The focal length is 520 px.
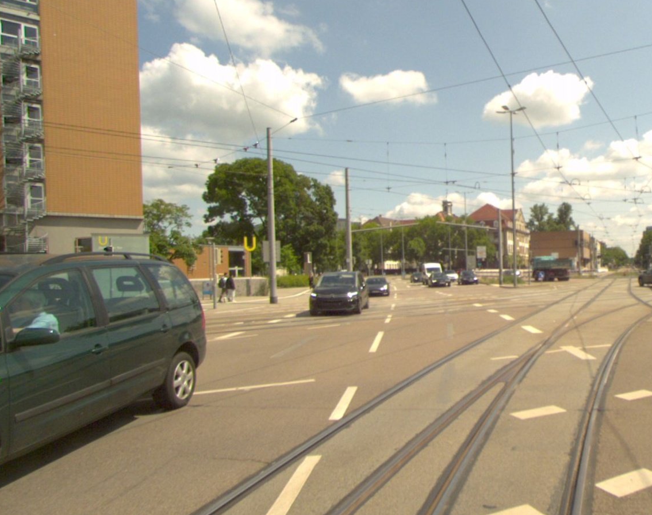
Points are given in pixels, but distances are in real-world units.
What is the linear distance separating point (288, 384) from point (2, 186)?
184ft

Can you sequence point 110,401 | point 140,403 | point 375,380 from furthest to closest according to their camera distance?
point 375,380
point 140,403
point 110,401

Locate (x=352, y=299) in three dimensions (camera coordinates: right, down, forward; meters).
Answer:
(1.14, 1.51, 19.14)

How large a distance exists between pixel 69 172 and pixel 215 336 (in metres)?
48.3

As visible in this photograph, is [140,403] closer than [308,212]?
Yes

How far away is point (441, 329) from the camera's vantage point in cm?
1378

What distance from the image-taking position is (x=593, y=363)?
8.35 m

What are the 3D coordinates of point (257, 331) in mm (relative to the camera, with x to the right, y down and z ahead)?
(-1708, 2178, 16625)

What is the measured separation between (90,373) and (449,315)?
48.0ft

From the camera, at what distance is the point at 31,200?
5812cm

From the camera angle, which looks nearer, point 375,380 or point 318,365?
point 375,380

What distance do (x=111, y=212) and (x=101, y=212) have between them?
0.78 metres

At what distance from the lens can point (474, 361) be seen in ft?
30.7

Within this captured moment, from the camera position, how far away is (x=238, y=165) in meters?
87.6

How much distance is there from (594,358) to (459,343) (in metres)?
3.16

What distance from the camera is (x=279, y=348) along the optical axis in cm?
1193

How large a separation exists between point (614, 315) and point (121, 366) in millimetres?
15235

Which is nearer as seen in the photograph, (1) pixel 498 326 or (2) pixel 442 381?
(2) pixel 442 381

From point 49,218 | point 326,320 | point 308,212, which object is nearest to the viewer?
point 326,320

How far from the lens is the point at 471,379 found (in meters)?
7.58

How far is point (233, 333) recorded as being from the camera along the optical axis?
16525 mm

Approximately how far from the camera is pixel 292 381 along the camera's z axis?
8407 mm

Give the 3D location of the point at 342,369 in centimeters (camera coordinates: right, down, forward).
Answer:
(37, 190, 919)
